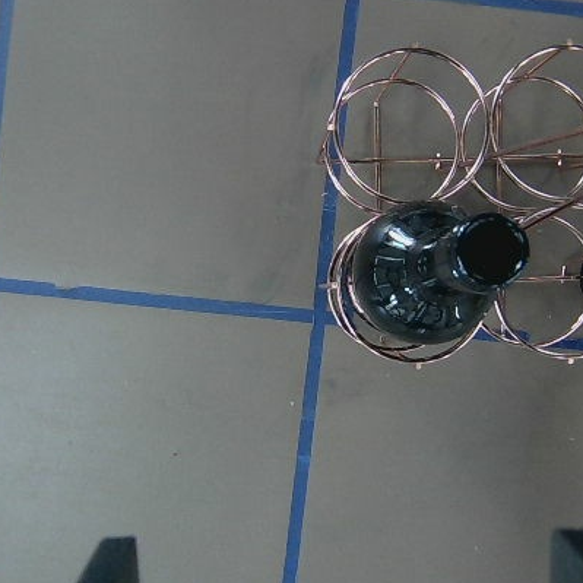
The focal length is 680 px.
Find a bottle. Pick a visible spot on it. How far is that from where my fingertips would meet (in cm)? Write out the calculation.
Where the fingertips would meet: at (341, 547), depth ≈ 16.0 cm
Bottle: at (411, 268), depth ≈ 30.6 cm
Ahead = object depth - fingertip depth = 30.6 - 16.0 = 14.6 cm
Right of the fingertips ≈ 4.2 cm
Down from the fingertips ≈ -7.2 cm
Straight-line distance = sqrt(ahead^2 + right^2 + down^2) = sqrt(14.6^2 + 4.2^2 + (-7.2)^2) = 16.8 cm
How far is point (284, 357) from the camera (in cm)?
48.4
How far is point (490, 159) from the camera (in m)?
0.48
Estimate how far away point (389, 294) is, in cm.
31.7
